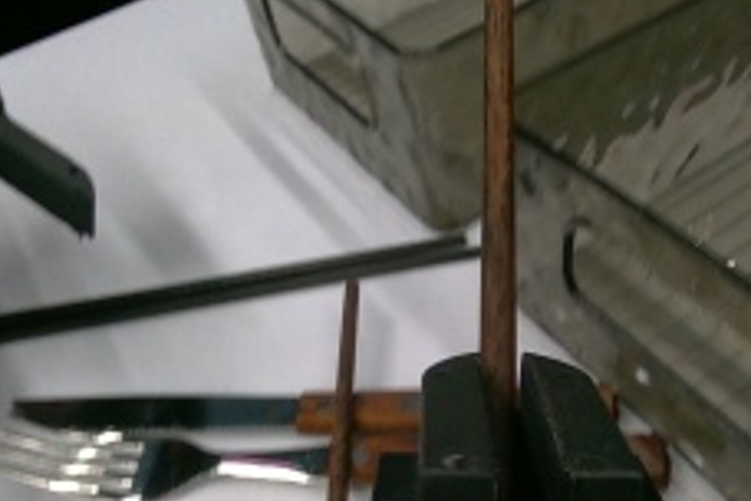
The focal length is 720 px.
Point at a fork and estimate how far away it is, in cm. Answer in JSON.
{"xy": [116, 466], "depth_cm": 22.7}
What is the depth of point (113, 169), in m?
0.329
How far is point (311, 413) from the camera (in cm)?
22.3
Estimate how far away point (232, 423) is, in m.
0.229
